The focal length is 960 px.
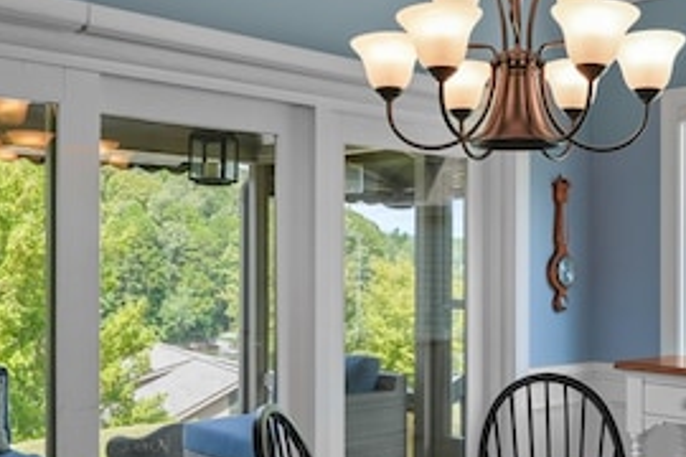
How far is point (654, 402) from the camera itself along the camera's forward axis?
355cm

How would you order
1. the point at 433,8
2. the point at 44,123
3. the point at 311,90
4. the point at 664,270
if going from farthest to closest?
1. the point at 664,270
2. the point at 311,90
3. the point at 44,123
4. the point at 433,8

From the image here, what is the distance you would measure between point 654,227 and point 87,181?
2.44 metres

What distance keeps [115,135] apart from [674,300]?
241cm

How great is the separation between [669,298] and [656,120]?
0.78 m

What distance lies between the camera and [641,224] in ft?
13.6

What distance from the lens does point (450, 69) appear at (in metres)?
2.04

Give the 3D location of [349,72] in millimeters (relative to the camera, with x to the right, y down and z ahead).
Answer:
(29, -549, 3410)

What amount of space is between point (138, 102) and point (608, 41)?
61.8 inches

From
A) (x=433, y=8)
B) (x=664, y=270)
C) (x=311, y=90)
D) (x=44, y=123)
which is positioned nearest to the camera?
(x=433, y=8)

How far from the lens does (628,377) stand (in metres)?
3.66

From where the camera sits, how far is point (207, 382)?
318 cm

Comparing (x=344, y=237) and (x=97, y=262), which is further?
(x=344, y=237)

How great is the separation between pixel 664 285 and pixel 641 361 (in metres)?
0.49

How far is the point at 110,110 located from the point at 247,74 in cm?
47

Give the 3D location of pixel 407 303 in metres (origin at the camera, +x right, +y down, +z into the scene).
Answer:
(0.26, 0.30, 3.77)

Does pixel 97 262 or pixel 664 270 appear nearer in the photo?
pixel 97 262

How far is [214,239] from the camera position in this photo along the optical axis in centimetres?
320

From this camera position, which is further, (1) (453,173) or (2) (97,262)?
(1) (453,173)

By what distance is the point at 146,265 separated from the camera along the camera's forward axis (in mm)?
3037

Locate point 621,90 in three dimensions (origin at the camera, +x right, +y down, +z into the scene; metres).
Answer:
(1.25, -0.62, 4.20)

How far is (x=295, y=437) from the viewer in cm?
243

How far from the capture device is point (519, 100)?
2.15 meters
